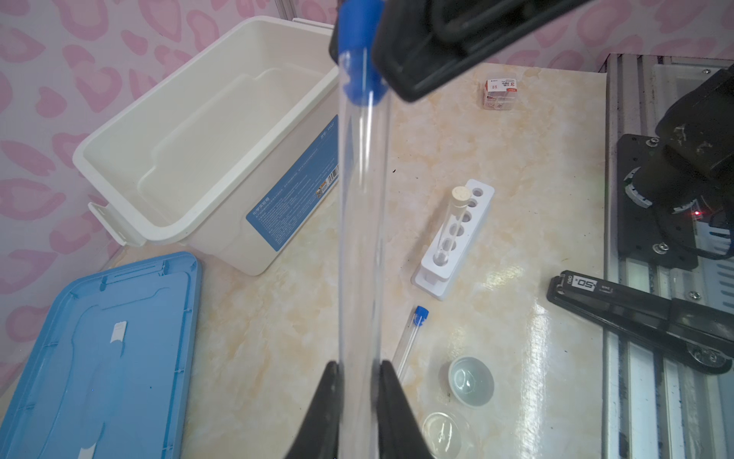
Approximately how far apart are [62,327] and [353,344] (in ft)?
1.851

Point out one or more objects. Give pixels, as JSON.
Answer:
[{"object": "thin clear tube", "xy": [359, 218]}]

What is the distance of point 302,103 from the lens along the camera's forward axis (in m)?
0.285

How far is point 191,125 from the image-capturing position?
0.399 metres

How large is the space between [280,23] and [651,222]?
0.568m

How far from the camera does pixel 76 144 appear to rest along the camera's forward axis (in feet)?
1.306

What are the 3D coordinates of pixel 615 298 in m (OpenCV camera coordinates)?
(0.266, 0.067, 0.263)

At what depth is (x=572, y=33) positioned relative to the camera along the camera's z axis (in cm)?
49.9

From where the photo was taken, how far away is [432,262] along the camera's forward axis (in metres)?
0.306

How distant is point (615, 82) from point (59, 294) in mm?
999

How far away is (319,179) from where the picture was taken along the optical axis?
387mm

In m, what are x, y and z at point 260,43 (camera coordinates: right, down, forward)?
(-0.161, -0.289, 0.427)

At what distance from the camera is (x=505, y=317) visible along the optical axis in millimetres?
312

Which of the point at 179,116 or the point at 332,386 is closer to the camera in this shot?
the point at 332,386

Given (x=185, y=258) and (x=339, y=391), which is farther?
(x=185, y=258)

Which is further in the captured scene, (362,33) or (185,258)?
(185,258)

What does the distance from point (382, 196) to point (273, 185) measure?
0.866 feet

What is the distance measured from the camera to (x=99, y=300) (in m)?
0.406
